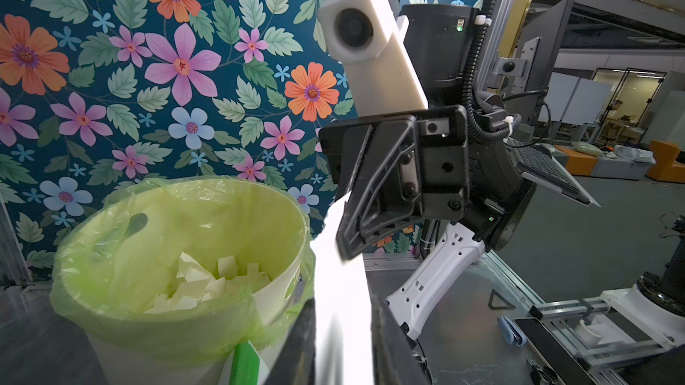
Relative to the end effector, the lime-lined bin seen at (77, 253) falls on the left.
For the fingertips to be even with the lime-lined bin seen at (77, 253), the arm must advance 5.2 inches.
